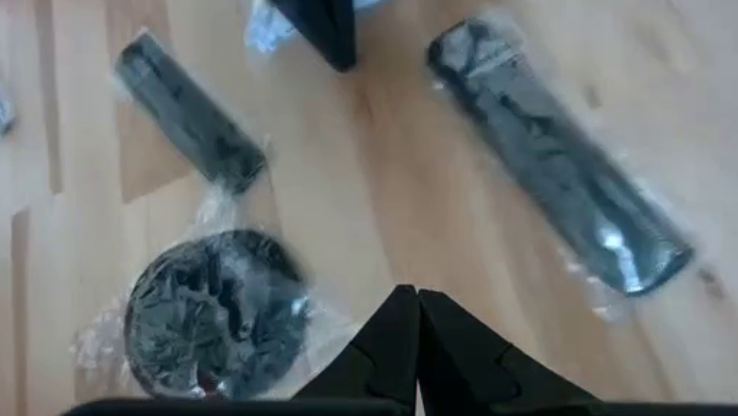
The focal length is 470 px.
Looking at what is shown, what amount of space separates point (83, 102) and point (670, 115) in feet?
0.997

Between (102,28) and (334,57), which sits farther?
(102,28)

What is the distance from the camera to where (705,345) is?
144 millimetres

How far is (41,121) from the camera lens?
294mm

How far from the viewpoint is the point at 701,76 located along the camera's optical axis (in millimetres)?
163

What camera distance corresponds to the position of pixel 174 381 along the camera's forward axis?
0.671 ft

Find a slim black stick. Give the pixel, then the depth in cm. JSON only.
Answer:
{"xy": [187, 112], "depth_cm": 24.7}

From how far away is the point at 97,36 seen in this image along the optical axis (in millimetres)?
292

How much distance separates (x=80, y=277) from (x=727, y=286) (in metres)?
0.289

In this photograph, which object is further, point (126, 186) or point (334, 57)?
point (126, 186)

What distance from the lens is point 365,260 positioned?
193 mm

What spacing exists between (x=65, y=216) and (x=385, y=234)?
194 mm

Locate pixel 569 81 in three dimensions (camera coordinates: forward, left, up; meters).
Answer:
(0.180, -0.077, 0.048)

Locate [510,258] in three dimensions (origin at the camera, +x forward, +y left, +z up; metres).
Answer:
(0.172, -0.052, -0.019)

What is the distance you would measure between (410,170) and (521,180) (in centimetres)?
4.5

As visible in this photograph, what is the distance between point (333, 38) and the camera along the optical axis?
19.8 centimetres

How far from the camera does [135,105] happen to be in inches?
10.45

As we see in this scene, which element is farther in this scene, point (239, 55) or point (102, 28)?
point (102, 28)

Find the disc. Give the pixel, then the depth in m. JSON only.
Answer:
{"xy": [214, 313], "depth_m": 0.204}
